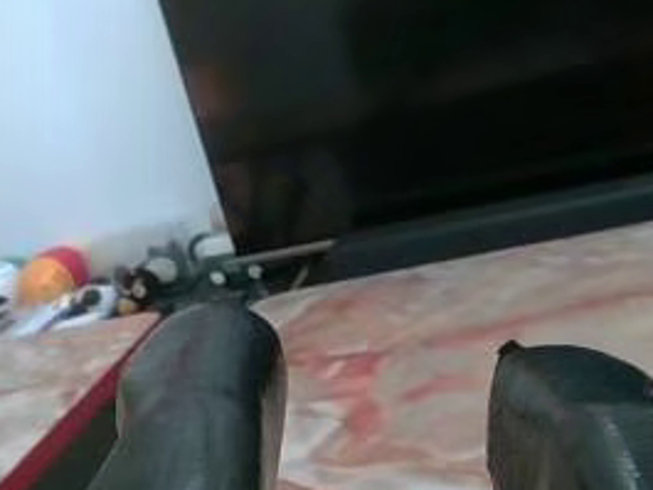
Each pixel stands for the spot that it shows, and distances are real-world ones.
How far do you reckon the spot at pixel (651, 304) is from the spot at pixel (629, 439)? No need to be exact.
about 23 inches

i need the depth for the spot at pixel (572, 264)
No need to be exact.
about 30 inches

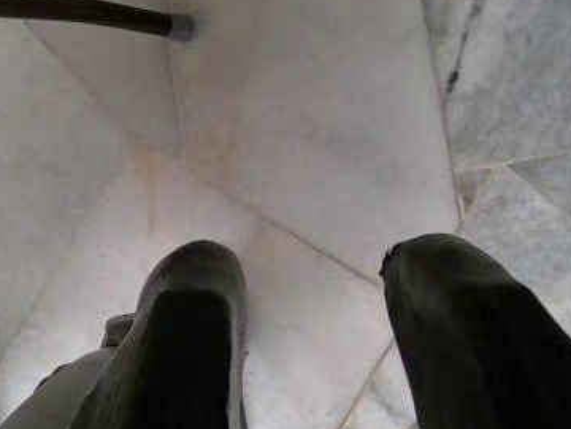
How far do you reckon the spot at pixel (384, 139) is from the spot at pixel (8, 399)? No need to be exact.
about 18 inches

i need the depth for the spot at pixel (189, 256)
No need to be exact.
about 4 inches

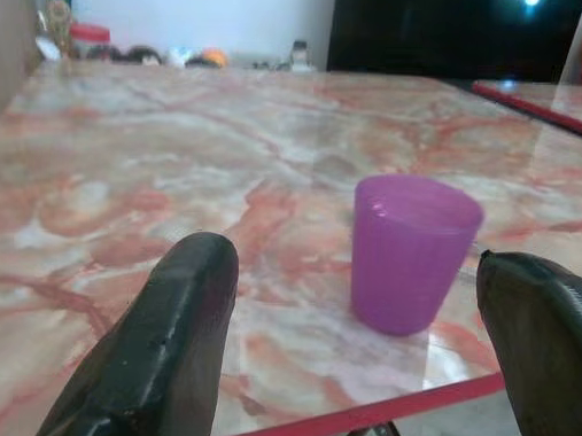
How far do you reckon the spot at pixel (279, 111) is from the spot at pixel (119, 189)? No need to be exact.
about 14 inches

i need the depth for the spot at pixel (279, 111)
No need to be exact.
about 29 inches

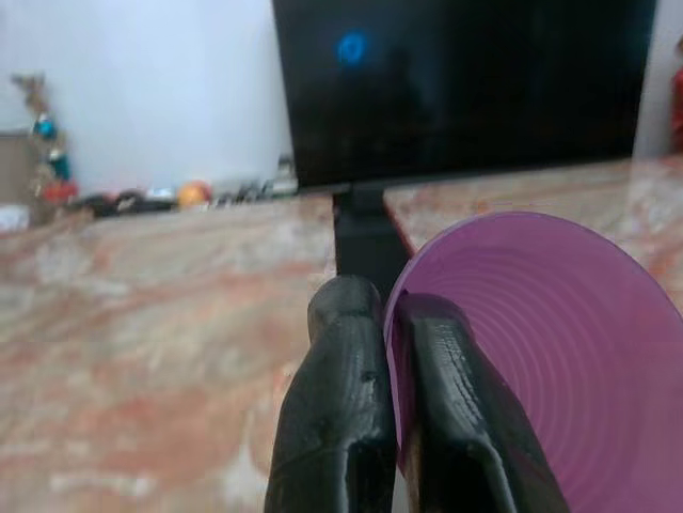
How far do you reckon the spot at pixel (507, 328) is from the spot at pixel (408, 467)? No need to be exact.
about 3 inches

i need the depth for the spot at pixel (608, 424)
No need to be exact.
about 5 inches

